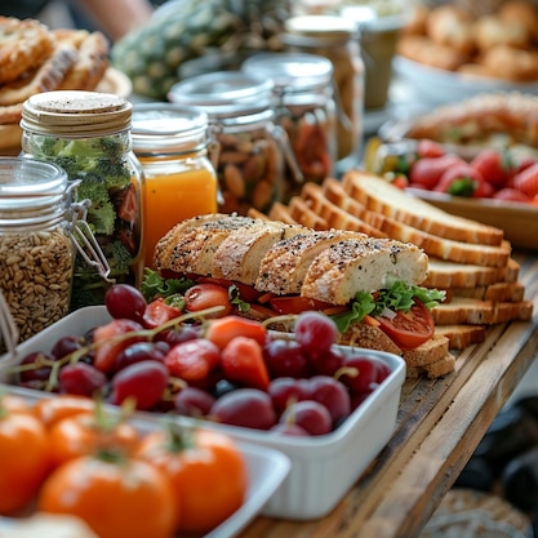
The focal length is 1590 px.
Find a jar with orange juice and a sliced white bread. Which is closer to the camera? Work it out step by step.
Jar with orange juice: at (172, 168), depth: about 108.2 cm
Sliced white bread: at (416, 210), depth: about 121.5 cm
Compare the depths: 108.2 < 121.5
Closer to the camera: jar with orange juice
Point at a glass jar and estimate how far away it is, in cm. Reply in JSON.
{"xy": [94, 176], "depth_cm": 99.6}
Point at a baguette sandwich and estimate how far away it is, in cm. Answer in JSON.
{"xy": [306, 279], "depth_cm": 97.7}
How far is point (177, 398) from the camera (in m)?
0.834
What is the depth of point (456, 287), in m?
1.133
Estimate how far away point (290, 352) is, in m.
0.862
